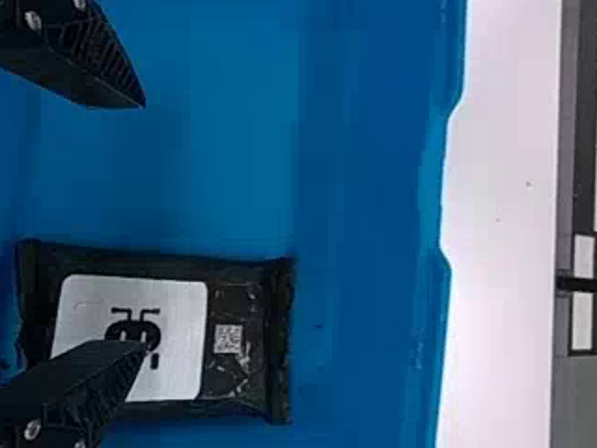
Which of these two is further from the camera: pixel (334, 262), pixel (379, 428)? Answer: Pixel (334, 262)
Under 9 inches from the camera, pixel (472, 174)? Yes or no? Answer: No
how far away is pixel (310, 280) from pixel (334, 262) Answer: 0.8 inches
